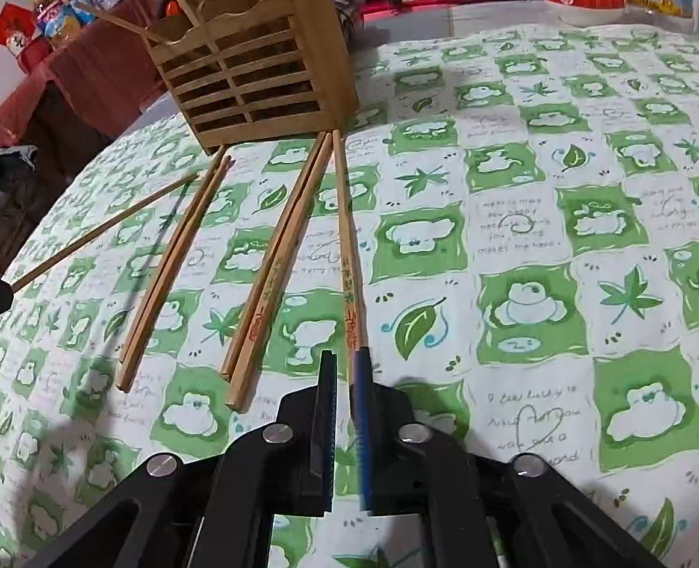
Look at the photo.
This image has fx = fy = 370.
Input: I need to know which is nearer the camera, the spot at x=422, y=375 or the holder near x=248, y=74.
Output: The spot at x=422, y=375.
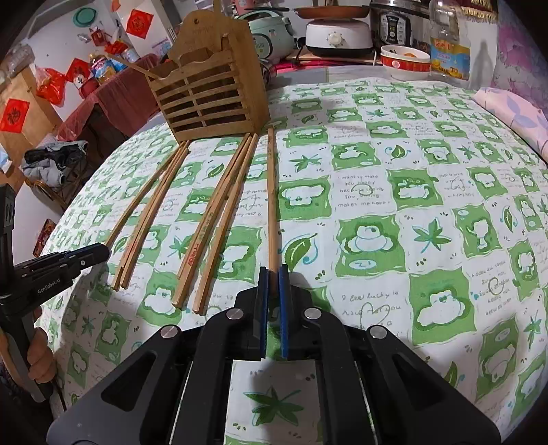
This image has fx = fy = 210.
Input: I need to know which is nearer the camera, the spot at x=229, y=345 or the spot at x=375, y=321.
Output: The spot at x=229, y=345.
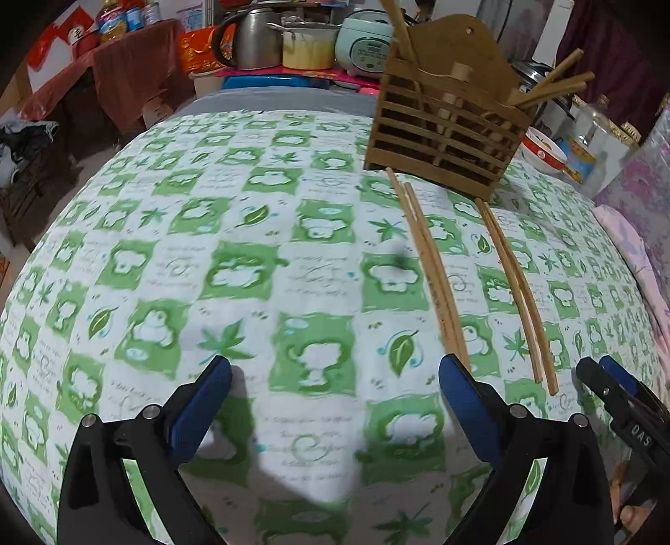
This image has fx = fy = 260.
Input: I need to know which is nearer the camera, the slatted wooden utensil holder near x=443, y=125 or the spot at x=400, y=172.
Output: The slatted wooden utensil holder near x=443, y=125.
